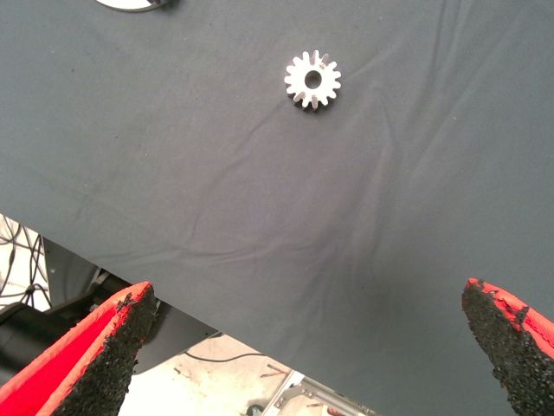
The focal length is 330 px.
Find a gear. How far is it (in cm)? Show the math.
Position in the image: (312, 82)
Endpoints: (292, 95), (334, 61)
Span in pixels = √((334 − 292)² + (95 − 61)²) = 54 px
Actual span ≈ 4.9 cm
Depth = focal length × actual span / span in pixels = 330 × 4.9 / 54 = 29.9 cm
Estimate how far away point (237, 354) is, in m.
1.297
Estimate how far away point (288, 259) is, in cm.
36.8
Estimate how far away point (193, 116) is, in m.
0.340
